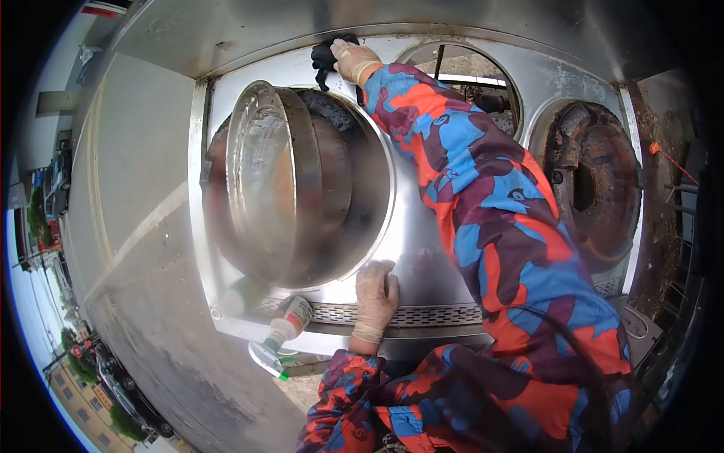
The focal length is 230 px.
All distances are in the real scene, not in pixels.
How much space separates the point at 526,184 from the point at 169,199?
94.03 inches

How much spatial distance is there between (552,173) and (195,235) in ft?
2.691

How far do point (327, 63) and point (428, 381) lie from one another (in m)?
0.553

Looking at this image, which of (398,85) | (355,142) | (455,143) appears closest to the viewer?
(455,143)

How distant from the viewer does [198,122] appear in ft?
1.485

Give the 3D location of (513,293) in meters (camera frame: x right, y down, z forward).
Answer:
(0.101, 0.046, 0.123)

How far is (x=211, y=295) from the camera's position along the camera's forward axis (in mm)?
509

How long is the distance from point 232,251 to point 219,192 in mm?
138

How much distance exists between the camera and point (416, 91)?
242 mm

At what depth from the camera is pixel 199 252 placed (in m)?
0.494

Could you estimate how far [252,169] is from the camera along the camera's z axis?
0.424m

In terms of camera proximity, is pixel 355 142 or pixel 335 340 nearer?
pixel 355 142

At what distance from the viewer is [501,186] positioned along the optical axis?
158mm

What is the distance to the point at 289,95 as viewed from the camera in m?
0.235

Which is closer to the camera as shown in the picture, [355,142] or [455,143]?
[455,143]

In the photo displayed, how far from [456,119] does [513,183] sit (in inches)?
3.45

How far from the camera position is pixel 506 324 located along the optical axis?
4.93 inches

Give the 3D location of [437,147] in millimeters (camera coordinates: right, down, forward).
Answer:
(75, -77, 212)

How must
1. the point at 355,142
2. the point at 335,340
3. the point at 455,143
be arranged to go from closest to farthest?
the point at 455,143, the point at 355,142, the point at 335,340

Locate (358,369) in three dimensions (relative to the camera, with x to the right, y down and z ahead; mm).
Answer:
(-6, 262, 358)

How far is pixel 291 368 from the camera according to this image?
1.338 meters

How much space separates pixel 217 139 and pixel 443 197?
462mm
